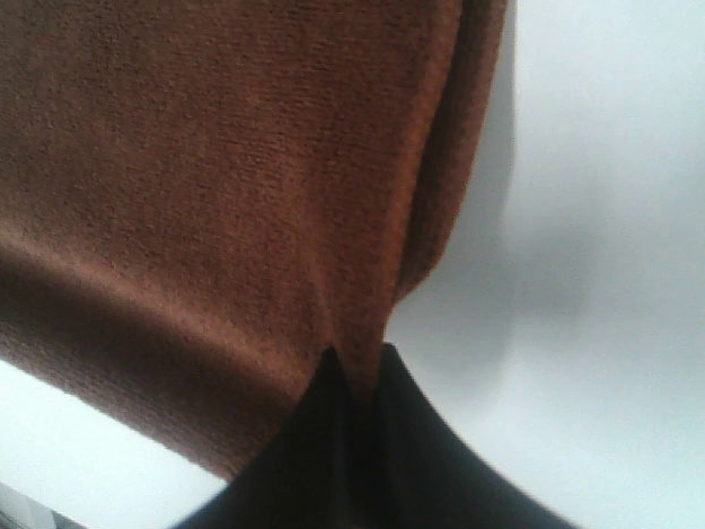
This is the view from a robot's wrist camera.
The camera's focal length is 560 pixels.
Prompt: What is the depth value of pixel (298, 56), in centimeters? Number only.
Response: 13.2

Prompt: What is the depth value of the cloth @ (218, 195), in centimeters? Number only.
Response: 15.3

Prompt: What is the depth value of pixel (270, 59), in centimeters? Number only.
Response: 13.6

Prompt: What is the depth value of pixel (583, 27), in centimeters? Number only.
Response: 10.8

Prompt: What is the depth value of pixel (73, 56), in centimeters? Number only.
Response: 16.2

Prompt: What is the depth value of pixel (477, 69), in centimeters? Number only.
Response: 11.8

